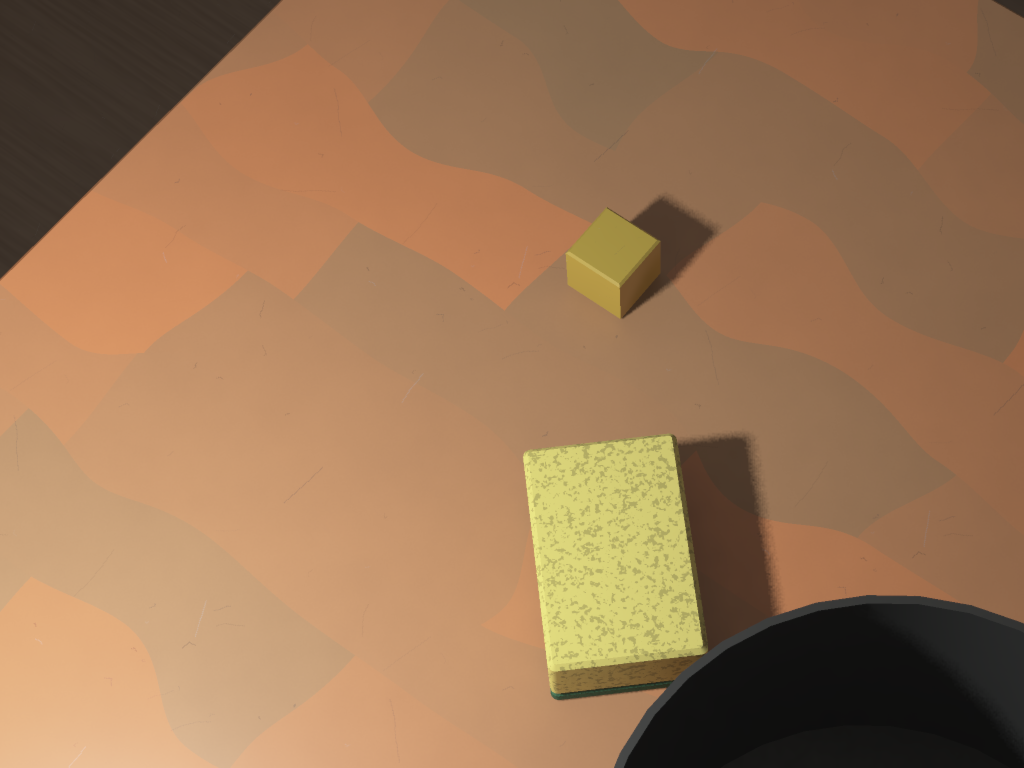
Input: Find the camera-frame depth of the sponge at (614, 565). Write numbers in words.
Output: Ninety-one centimetres.
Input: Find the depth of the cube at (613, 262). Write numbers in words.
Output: Ninety-seven centimetres.
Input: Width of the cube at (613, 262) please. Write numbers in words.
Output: Four centimetres.
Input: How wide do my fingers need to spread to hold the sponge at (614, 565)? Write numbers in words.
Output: Six centimetres.
